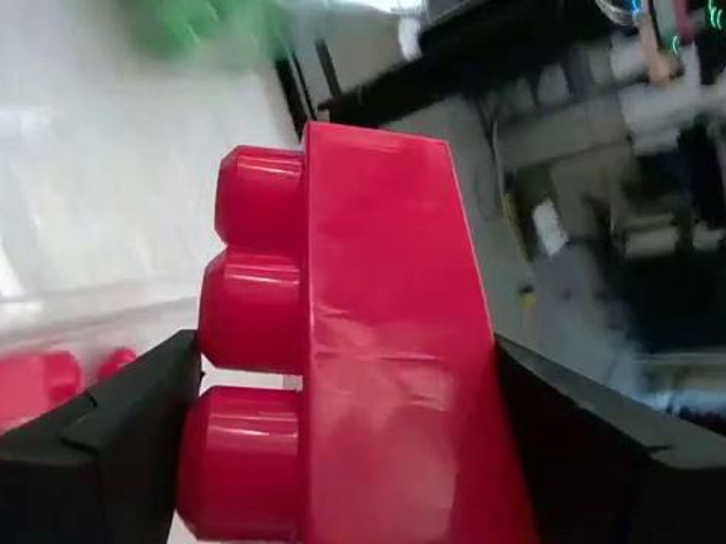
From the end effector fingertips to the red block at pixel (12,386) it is 0.227 metres.
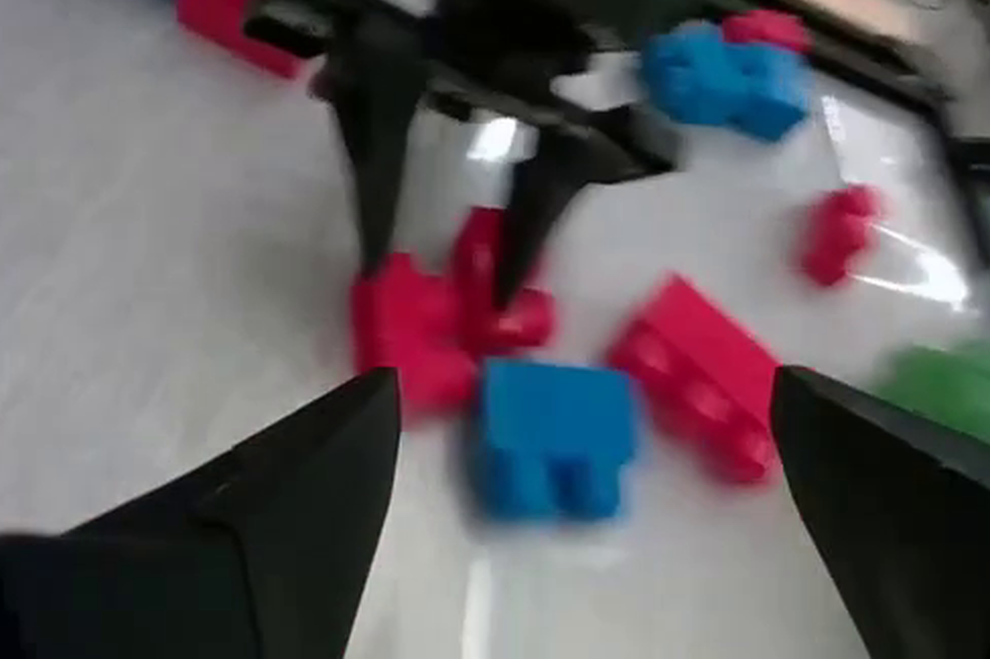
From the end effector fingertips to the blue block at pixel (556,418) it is 0.157 metres.
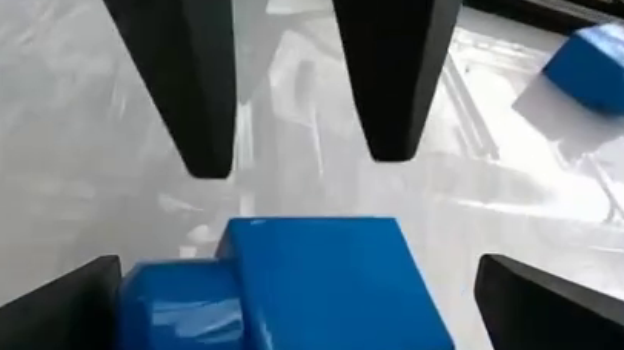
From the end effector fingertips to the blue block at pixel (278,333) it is 0.028 metres.
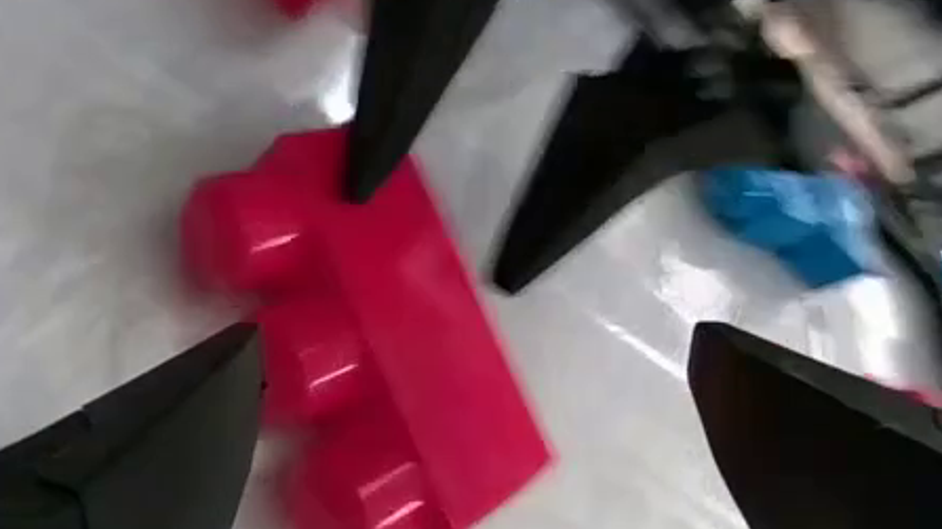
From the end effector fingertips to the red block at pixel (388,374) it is 0.040 metres.
